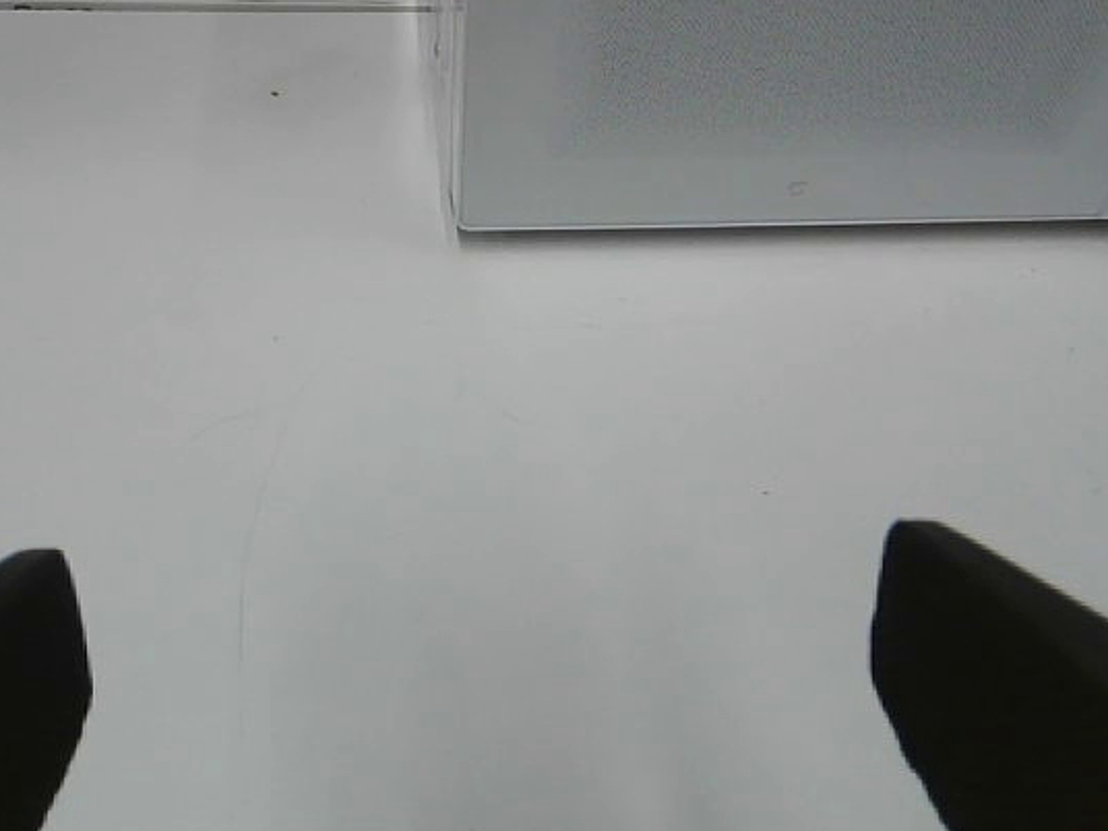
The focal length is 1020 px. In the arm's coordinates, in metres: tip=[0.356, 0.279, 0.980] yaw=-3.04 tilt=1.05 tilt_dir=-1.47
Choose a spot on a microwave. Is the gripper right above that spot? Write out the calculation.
Microwave: pixel (639, 79)
Spot straight below the gripper: below the image
Error right in the image ≈ 0.079 m
Error up in the image ≈ 0.367 m
Image right, in the arm's axes = (cos(yaw), sin(yaw)) = (cos(-3.04), sin(-3.04)) = (-0.995, -0.101)
Image up, in the arm's axes = (-sin(yaw), cos(yaw)) = (0.101, -0.995)
Move = error right × image right + error up × image up = 0.079 × (-0.995, -0.101) + 0.367 × (0.101, -0.995) = (-0.042, -0.373) m
Target = tip + move = (0.356, 0.279) + (-0.042, -0.373) = (0.314, -0.094) m
Length of the move = √((-0.042)² + (-0.373)²) = 0.375 m
Lined up (within 0.02 m)? 0.375 ≥ 0.02, so no
